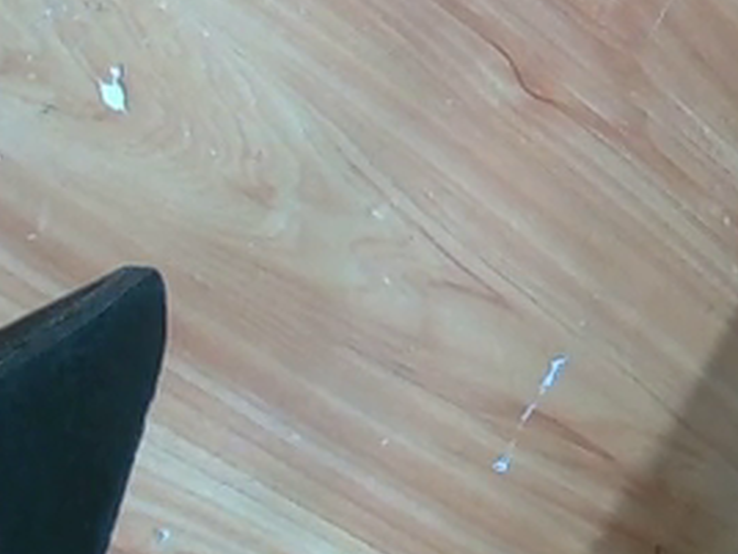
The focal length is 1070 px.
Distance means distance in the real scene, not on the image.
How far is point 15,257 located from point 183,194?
4.7cm

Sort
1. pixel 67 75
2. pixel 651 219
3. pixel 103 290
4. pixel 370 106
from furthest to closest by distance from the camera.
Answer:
pixel 651 219 → pixel 370 106 → pixel 67 75 → pixel 103 290

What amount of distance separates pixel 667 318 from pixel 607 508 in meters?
0.07

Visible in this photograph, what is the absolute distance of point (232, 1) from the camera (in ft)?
1.03

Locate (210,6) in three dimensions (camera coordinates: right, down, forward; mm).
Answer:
(-45, -78, 311)

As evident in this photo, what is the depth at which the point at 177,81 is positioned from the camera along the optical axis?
31.1cm

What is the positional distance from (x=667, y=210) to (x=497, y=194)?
6.2 cm

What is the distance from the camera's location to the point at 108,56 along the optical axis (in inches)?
12.04

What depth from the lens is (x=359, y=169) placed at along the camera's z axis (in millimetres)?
325

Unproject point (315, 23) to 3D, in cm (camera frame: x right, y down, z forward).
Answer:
(-1.6, -7.6, 31.9)

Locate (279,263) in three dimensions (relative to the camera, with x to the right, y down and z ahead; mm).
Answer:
(-25, -5, 321)

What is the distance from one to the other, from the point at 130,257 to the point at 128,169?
0.03 metres

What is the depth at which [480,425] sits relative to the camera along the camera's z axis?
1.112ft

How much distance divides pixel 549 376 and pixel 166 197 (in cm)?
13.0

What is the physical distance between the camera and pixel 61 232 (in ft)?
1.00

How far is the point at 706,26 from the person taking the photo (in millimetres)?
350

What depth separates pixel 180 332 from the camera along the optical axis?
31.5cm

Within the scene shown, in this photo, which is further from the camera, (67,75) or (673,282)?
(673,282)

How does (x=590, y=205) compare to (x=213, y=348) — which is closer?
(x=213, y=348)

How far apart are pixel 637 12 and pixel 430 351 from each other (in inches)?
5.15

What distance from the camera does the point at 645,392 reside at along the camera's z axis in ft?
1.16

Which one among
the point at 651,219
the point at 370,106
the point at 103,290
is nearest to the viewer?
the point at 103,290

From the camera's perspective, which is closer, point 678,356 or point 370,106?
point 370,106
